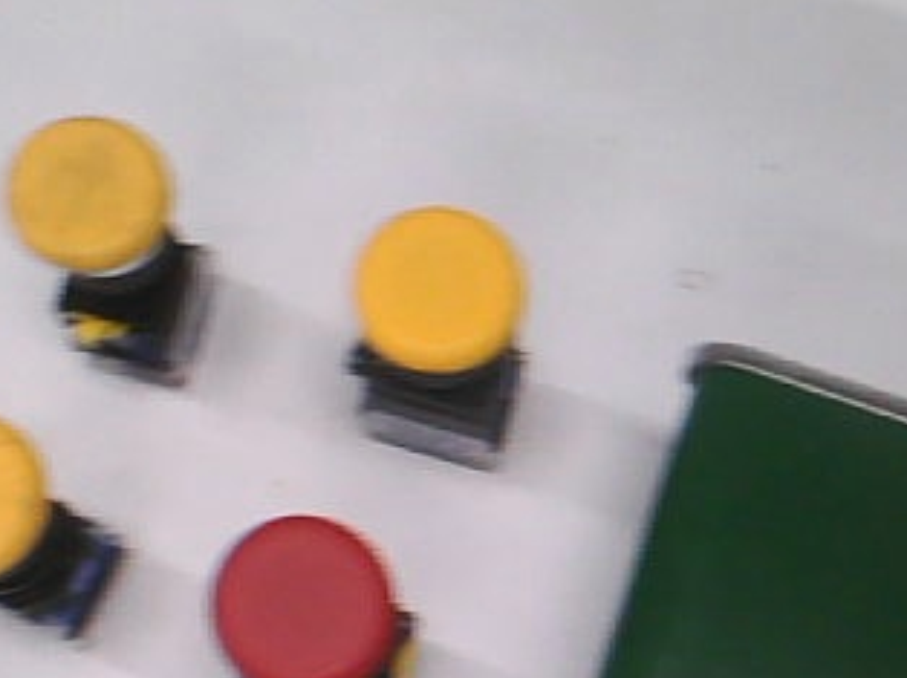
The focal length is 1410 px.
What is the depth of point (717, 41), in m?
0.40
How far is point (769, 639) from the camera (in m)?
0.28
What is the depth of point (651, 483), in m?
0.36
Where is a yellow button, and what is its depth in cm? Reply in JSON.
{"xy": [434, 278], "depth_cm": 30.3}
